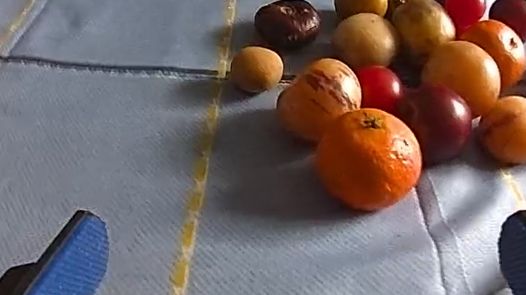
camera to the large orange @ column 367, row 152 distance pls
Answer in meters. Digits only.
0.19

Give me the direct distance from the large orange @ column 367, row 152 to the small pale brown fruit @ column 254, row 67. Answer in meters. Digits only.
0.09

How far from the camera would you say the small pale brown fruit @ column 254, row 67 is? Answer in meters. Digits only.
0.26

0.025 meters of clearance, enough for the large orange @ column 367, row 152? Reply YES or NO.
NO

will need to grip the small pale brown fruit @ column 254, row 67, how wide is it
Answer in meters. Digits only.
0.03

